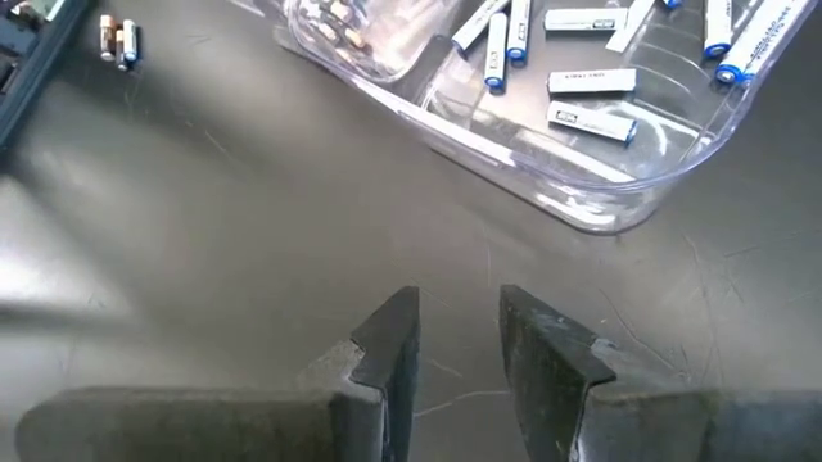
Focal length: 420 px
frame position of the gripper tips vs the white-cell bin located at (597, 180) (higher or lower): Lower
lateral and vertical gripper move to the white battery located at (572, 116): Right by 2.7 inches / up by 1.5 inches
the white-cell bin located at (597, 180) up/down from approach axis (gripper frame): Up by 0.3 inches
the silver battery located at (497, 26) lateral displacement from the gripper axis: Right by 1.4 inches
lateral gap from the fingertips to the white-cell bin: Right by 3.2 inches
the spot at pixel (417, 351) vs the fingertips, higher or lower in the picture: Lower
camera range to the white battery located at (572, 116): 8.5 inches
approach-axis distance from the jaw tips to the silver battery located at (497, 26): 6.9 inches
